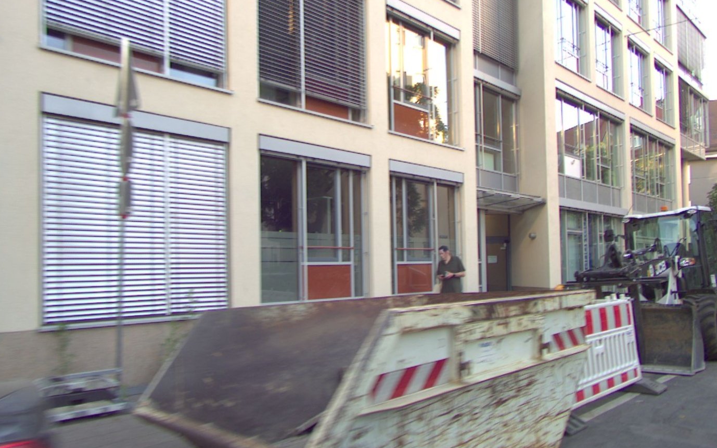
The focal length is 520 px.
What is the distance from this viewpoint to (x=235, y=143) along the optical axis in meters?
7.61

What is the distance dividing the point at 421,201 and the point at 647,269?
5685mm

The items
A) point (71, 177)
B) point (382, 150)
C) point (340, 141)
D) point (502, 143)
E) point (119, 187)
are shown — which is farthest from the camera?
point (502, 143)

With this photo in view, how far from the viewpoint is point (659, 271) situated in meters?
8.04

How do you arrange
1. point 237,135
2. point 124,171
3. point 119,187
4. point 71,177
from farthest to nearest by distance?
point 237,135, point 119,187, point 71,177, point 124,171

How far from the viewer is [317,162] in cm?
907

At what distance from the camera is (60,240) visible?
229 inches

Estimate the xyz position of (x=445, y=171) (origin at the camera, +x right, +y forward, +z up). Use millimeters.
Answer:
(1840, 11520, 1083)

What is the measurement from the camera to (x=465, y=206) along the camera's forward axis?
12134 mm

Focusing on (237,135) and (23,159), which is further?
(237,135)

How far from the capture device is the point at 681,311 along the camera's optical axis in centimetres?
807

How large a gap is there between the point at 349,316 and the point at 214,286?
3028 mm

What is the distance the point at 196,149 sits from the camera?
723 centimetres

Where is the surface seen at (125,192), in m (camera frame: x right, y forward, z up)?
(-3.01, 6.41, 0.39)

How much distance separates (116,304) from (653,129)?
72.6 ft

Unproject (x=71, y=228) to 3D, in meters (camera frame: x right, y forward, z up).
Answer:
(-3.47, 5.91, -0.04)

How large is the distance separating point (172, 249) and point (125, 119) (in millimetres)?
2045

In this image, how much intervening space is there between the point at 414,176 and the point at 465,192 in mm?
1725

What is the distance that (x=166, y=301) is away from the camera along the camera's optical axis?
6.71m

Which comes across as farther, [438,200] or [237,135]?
[438,200]

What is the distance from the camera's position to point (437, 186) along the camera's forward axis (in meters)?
12.8

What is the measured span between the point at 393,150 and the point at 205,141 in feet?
13.5
